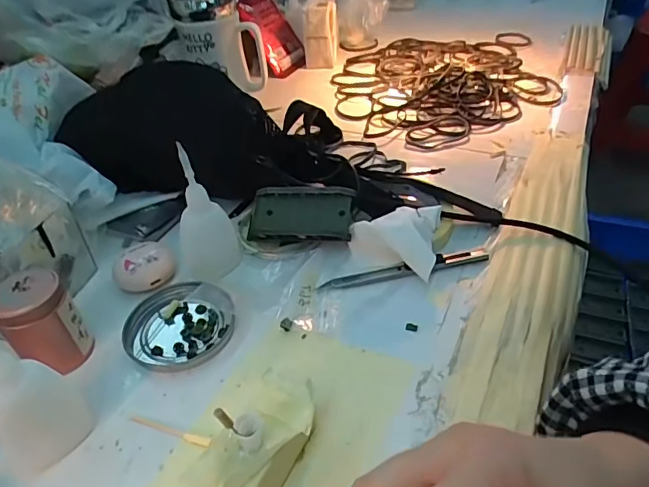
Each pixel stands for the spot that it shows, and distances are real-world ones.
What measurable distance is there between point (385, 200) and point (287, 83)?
36.4 centimetres

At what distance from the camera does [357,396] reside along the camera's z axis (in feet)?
1.05

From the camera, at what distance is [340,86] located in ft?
2.29

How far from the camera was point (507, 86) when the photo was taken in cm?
64.3

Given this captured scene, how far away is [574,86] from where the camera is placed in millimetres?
633

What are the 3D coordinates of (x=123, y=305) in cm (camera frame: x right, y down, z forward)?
(-16.1, 5.0, 40.4)

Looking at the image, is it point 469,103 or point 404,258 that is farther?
point 469,103

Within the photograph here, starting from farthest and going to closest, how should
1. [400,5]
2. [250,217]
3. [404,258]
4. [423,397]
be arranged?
[400,5]
[250,217]
[404,258]
[423,397]

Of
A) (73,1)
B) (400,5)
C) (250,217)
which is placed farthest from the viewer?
(400,5)

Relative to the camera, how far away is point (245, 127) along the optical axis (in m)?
0.47

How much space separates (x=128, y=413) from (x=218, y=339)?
0.07 metres

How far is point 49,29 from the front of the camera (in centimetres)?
50.3

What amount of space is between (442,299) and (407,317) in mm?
32

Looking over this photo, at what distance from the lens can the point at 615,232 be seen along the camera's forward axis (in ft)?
2.51

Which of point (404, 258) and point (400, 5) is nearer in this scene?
point (404, 258)

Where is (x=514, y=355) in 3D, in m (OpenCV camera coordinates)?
(0.127, 0.074, 0.328)

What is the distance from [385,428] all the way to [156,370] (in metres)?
0.16

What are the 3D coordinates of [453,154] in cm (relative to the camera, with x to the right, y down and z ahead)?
(14.2, -9.8, 54.3)

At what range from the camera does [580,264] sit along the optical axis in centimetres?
40.3

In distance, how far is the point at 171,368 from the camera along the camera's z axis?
0.35 meters

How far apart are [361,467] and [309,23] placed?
2.060 feet

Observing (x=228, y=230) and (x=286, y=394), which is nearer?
(x=286, y=394)

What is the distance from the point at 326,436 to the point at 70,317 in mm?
189
